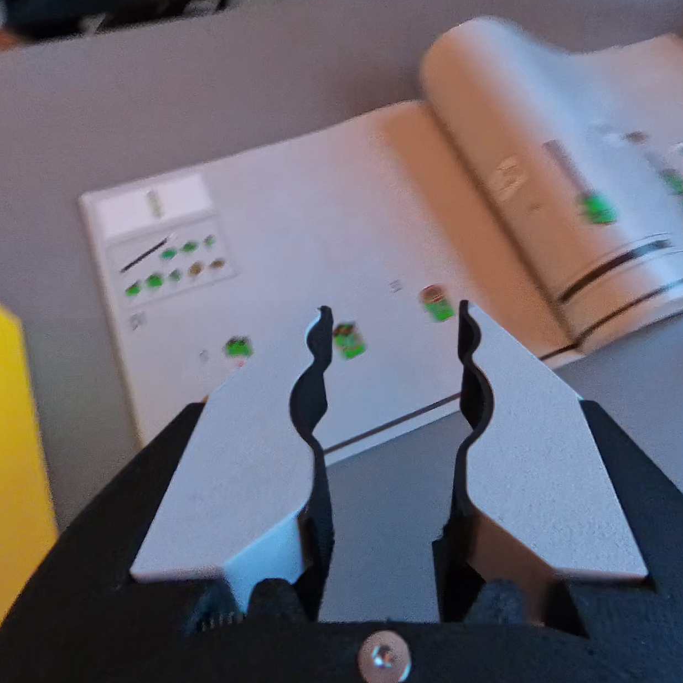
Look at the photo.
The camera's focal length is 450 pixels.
Distance (the surface at x=99, y=418, the surface at x=510, y=172): 22.0 centimetres
Distance (the surface at x=394, y=331, the surface at x=289, y=474): 13.8 centimetres
Distance (the surface at x=433, y=565, the surface at x=662, y=119): 28.7 centimetres
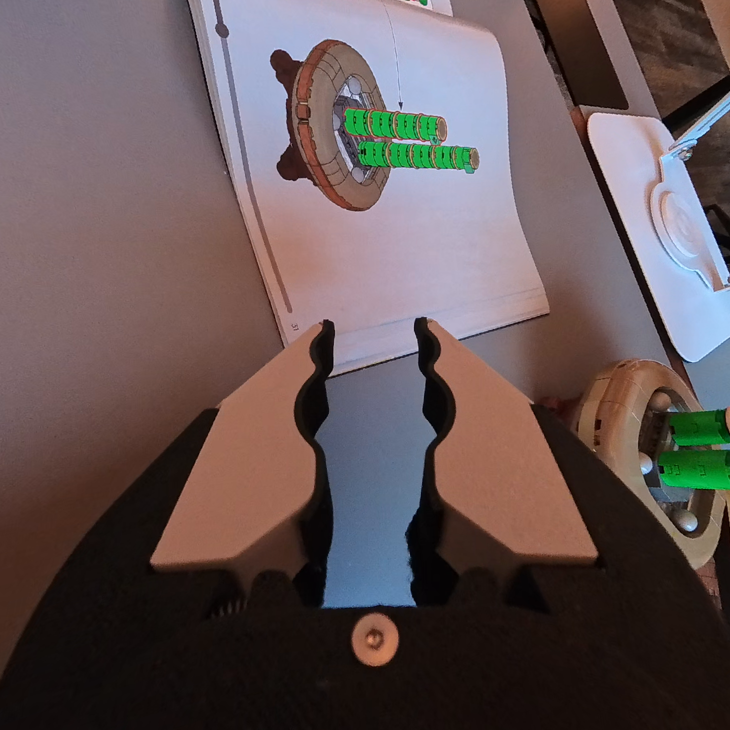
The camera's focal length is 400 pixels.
Distance (the surface at x=600, y=77, the surface at x=624, y=145): 7.3 centimetres
Distance (the surface at x=386, y=574, the surface at x=290, y=114): 20.1 centimetres
Distance (the surface at x=474, y=272, the surface at x=244, y=294): 13.0 centimetres
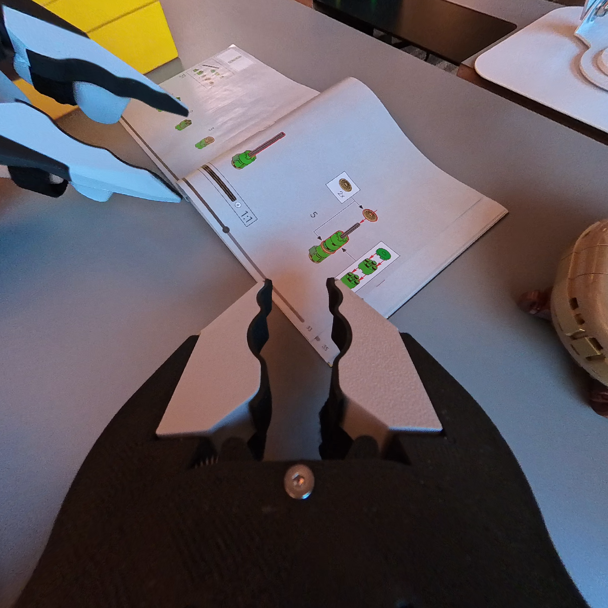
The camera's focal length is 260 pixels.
Distance (the surface at x=264, y=439, the surface at x=32, y=360): 17.6 centimetres
Distance (the surface at x=557, y=117, the surface at x=419, y=50): 17.2 centimetres
Distance (the surface at x=549, y=496, the surface at x=357, y=375): 13.2 centimetres
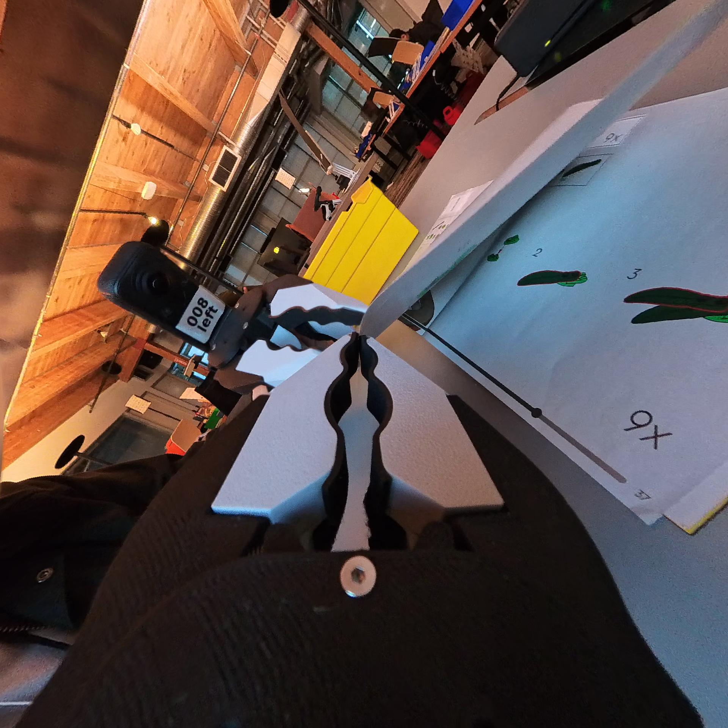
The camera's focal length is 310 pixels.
Distance (the surface at x=363, y=192, the surface at x=437, y=11): 470.4 centimetres
Distance (the surface at x=658, y=196, the surface at x=1, y=167): 382.3 centimetres
Distance (the surface at x=100, y=619, the surface at x=545, y=212): 27.8 centimetres
